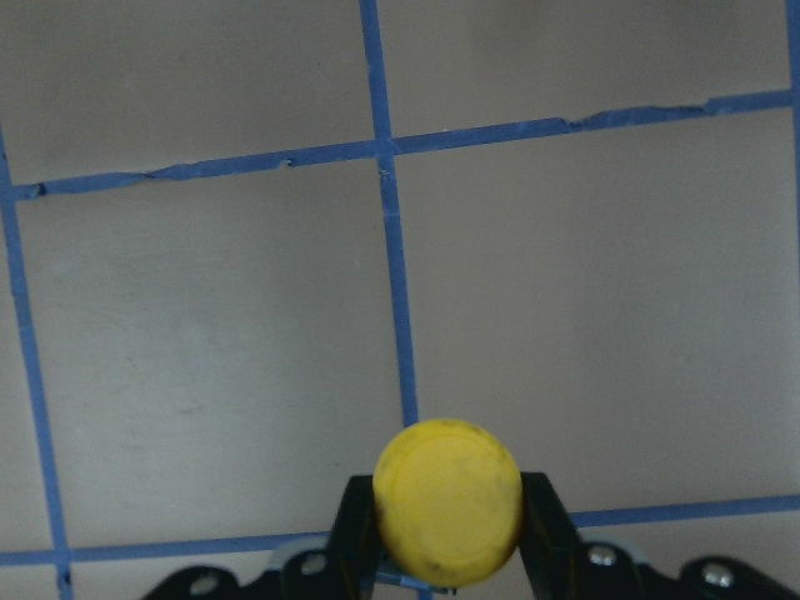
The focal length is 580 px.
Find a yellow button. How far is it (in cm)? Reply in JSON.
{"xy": [445, 480], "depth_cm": 14.3}
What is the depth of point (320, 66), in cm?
34.0
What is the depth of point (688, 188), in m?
0.337
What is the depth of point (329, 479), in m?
0.371
